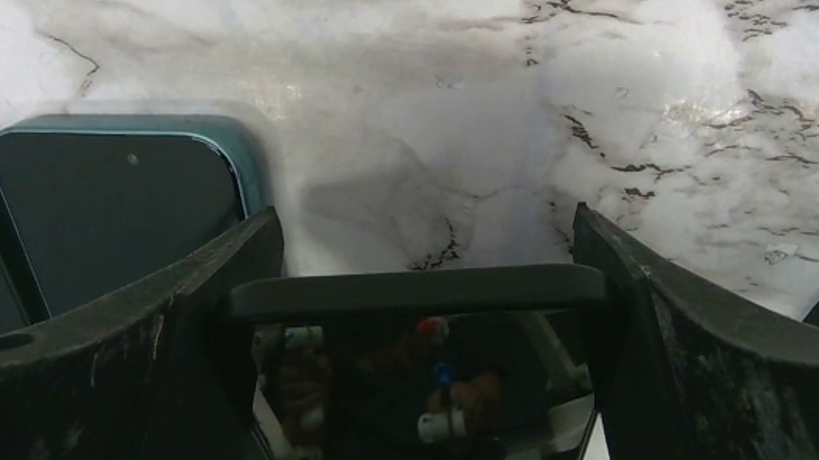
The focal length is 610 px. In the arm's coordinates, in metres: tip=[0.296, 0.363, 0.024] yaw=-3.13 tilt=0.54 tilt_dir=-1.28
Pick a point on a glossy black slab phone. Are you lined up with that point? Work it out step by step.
Glossy black slab phone: pixel (420, 401)
Where the gripper would land: (428, 227)
Error right in the image ≈ 0.007 m
Error up in the image ≈ -0.011 m
Image right, in the arm's axes = (cos(yaw), sin(yaw)) = (cos(-3.13), sin(-3.13)) = (-1.000, -0.012)
Image up, in the arm's axes = (-sin(yaw), cos(yaw)) = (0.012, -1.000)
Move = error right * image right + error up * image up = 0.007 * (-1.000, -0.012) + (-0.011) * (0.012, -1.000) = (-0.007, 0.011) m
Goal = tip + move = (0.296, 0.363) + (-0.007, 0.011) = (0.289, 0.374) m
Distance to move = sqrt((-0.007)^2 + 0.011^2) = 0.013 m
Lined up (within 0.02 m)? 0.013 < 0.02, so yes
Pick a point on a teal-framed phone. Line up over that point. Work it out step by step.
Teal-framed phone: pixel (108, 198)
Where the gripper would land: (428, 227)
Error right in the image ≈ -0.082 m
Error up in the image ≈ 0.005 m
Image right, in the arm's axes = (cos(yaw), sin(yaw)) = (cos(-3.13), sin(-3.13)) = (-1.000, -0.012)
Image up, in the arm's axes = (-sin(yaw), cos(yaw)) = (0.012, -1.000)
Move = error right * image right + error up * image up = -0.082 * (-1.000, -0.012) + 0.005 * (0.012, -1.000) = (0.082, -0.004) m
Goal = tip + move = (0.296, 0.363) + (0.082, -0.004) = (0.378, 0.359) m
Distance to move = sqrt(0.082^2 + (-0.004)^2) = 0.082 m
Already lined up (within 0.02 m)? 0.082 >= 0.02, so no
